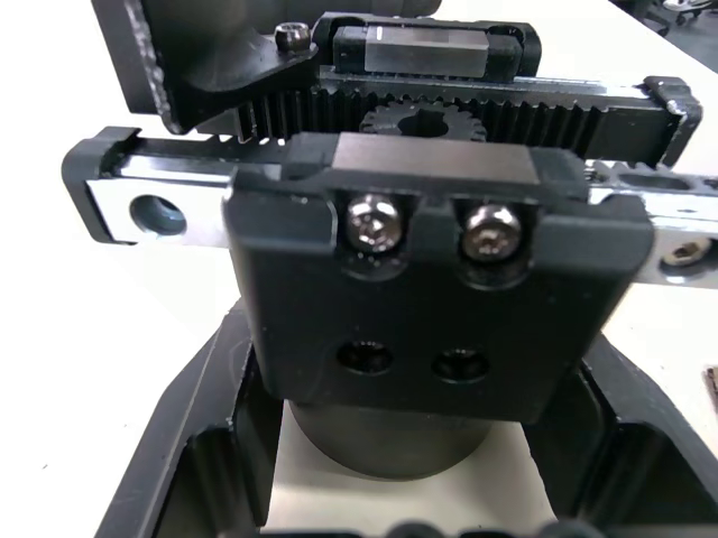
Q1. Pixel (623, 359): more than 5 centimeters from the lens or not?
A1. Yes.

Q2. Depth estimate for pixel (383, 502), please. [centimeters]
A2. About 8.7 centimeters.

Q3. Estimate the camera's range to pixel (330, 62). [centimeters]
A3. About 7.3 centimeters.

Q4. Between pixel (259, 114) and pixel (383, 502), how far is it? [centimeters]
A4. About 7.5 centimeters.

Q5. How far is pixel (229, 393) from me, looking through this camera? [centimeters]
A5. About 6.2 centimeters.

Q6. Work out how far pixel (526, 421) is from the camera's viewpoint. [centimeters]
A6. About 6.2 centimeters.

